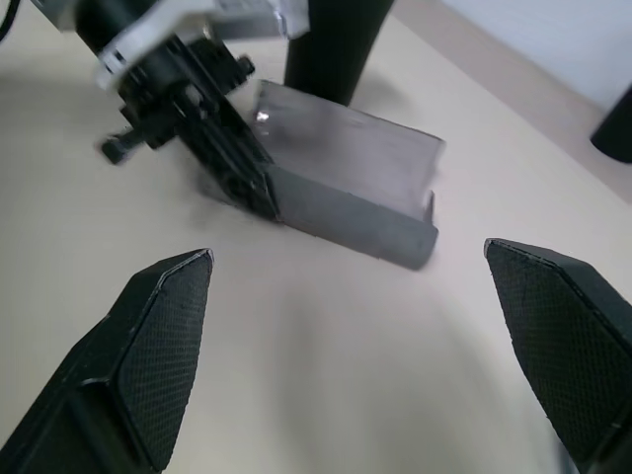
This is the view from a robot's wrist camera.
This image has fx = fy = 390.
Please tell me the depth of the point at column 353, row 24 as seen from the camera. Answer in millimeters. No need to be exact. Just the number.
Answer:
275
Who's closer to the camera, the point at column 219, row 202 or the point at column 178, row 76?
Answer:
point at column 178, row 76
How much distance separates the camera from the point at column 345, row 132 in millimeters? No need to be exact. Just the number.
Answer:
306
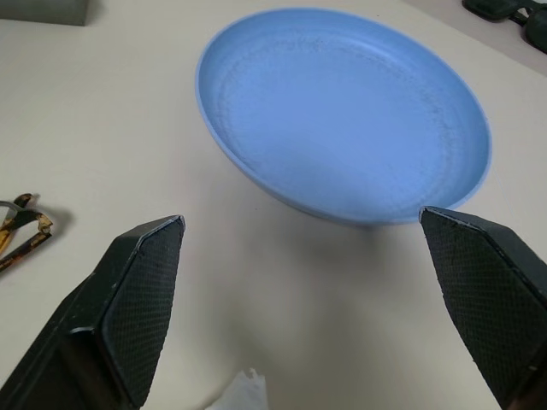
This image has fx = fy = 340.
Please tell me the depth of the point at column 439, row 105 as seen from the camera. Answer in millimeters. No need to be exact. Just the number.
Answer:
257
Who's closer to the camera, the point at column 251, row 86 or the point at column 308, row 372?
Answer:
point at column 308, row 372
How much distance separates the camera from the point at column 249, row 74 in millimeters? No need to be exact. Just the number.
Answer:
244
